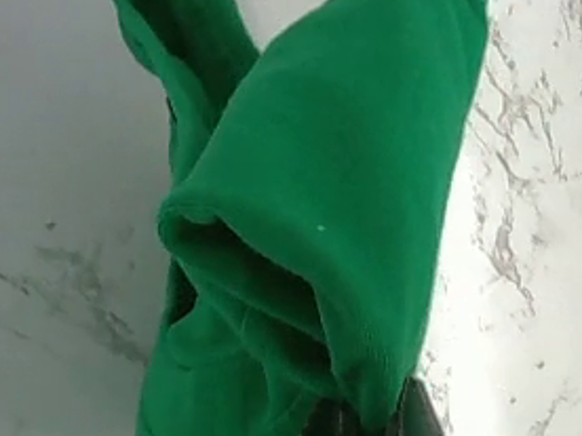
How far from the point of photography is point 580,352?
15.67 inches

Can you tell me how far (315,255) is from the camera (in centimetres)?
13.1

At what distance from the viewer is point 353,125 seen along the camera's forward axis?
15.0 centimetres

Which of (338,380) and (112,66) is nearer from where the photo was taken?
(338,380)

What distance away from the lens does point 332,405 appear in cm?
12.3

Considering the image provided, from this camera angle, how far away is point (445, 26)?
18.1 cm

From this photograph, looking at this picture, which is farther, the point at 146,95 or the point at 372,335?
the point at 146,95

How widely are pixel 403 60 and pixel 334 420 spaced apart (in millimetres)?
80

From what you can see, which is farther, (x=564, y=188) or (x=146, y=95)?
(x=564, y=188)

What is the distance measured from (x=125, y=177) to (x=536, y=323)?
20.5cm

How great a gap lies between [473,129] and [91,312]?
17.6 cm

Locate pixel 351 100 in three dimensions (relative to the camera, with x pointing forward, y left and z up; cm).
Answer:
(15.3, -1.1, 2.1)

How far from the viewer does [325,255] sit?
0.13 m

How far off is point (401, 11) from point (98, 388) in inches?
7.42

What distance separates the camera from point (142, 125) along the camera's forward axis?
299mm

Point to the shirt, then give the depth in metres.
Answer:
(311,199), 0.138 metres

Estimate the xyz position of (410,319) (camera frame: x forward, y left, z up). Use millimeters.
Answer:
(140, -21, -17)

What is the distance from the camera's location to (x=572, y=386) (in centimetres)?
39.9
